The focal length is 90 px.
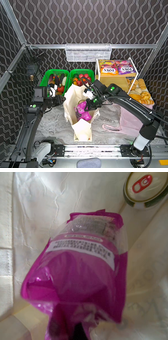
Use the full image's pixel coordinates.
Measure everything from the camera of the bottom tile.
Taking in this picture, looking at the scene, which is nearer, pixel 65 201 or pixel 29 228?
pixel 29 228

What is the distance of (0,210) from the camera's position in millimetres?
107

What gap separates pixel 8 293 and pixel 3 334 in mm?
55

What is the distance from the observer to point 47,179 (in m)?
0.13

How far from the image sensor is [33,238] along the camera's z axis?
0.508 ft

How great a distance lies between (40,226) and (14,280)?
0.321ft

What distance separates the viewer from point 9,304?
0.15 metres

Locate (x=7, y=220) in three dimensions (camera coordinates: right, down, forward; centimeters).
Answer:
(-10.6, -4.6, 11.5)

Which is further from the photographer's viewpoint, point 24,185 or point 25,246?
point 25,246

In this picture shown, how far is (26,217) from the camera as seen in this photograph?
5.26 inches

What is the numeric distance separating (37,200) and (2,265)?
0.354ft

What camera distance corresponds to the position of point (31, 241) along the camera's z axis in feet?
0.50

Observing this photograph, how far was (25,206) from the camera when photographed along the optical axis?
127 mm

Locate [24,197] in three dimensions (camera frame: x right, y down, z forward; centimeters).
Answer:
(-8.5, -7.9, 12.1)

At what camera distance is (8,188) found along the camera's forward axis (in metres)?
0.10

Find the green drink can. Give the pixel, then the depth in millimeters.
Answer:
[149, 189], 155 millimeters

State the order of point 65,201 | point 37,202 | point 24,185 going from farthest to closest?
1. point 65,201
2. point 37,202
3. point 24,185

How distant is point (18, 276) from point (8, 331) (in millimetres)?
80
